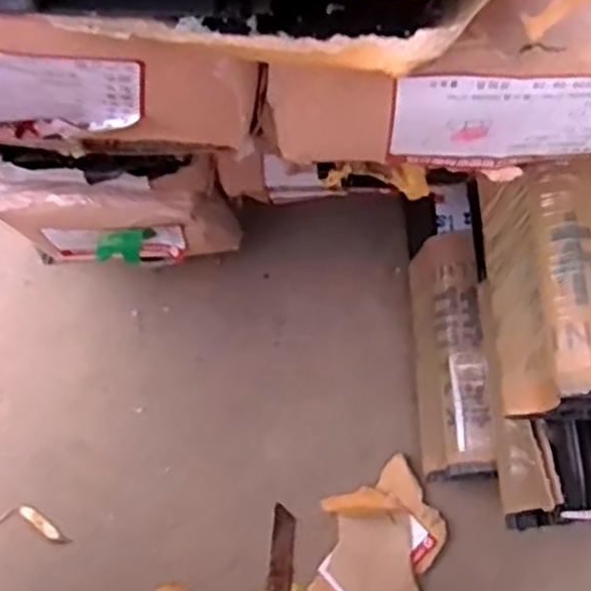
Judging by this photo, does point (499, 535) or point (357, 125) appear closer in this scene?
point (357, 125)

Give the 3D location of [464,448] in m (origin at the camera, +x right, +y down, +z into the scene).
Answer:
(0.141, 0.126, 0.665)

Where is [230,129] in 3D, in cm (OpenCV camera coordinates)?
(-2.3, -6.2, 30.0)

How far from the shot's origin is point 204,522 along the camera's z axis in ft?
2.506

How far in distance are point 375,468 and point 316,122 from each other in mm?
526

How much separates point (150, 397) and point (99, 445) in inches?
2.42

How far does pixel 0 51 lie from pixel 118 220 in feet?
1.099

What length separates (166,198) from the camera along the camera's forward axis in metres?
0.578

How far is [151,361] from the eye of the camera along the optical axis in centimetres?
81.4

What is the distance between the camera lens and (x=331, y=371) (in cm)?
79.4

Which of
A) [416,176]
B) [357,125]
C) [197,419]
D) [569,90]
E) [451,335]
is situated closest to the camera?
[569,90]

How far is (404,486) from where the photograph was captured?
29.22 inches

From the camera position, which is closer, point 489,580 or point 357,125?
point 357,125

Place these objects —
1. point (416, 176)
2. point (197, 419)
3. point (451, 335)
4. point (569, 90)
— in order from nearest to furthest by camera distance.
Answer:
point (569, 90), point (416, 176), point (451, 335), point (197, 419)

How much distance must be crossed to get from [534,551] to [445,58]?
0.596m

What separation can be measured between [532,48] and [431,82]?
34 mm

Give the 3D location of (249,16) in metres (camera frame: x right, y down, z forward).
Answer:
(-0.013, -0.079, 0.226)

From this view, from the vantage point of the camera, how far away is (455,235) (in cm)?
70.2

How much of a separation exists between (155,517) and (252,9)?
624 mm

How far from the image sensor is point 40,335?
0.817m

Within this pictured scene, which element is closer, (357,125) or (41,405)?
(357,125)

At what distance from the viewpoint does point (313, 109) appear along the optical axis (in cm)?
27.6

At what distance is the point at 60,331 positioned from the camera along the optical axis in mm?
819
